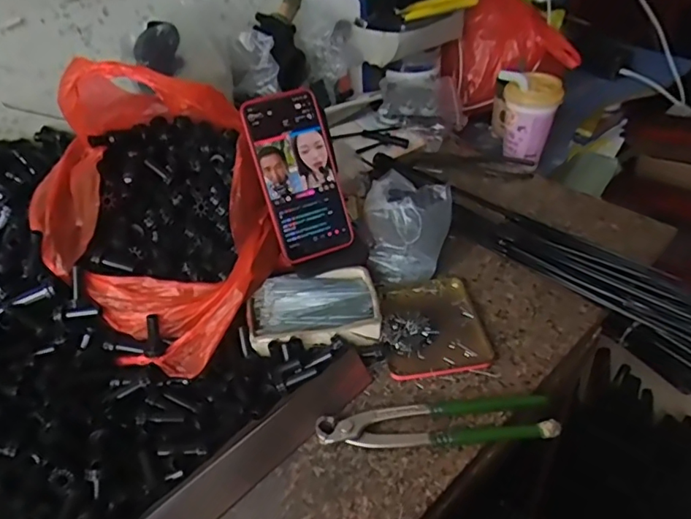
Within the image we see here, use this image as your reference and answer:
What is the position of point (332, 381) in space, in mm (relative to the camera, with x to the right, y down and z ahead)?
(-12, 111, 487)

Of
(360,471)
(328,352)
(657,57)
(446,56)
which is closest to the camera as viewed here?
(360,471)

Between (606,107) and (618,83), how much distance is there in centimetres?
7.8

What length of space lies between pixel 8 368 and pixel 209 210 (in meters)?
0.224

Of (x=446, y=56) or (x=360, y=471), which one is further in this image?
(x=446, y=56)

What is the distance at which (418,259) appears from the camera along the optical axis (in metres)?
0.577

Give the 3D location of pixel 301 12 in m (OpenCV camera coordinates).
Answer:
(-0.068, -0.381, 0.822)

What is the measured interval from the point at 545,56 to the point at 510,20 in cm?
8.7

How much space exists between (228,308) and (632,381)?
3.411 ft

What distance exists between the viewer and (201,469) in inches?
16.55

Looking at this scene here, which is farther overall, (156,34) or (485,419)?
(156,34)

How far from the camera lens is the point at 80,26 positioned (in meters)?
0.692

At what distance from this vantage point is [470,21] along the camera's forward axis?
0.906m

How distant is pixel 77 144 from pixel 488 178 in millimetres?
515

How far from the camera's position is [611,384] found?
1.191 m

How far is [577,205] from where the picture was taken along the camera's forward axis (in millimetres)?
675

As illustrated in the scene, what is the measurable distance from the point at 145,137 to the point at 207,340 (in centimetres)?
24.4

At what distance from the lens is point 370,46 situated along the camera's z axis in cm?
80.8

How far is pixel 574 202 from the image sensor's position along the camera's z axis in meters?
0.683

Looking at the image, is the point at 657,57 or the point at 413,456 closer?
the point at 413,456

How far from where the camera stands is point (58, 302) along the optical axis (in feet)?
1.525

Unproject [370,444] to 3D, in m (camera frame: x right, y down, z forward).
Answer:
(0.021, 0.153, 0.442)

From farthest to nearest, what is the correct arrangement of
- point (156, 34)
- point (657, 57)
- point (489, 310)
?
point (657, 57)
point (156, 34)
point (489, 310)
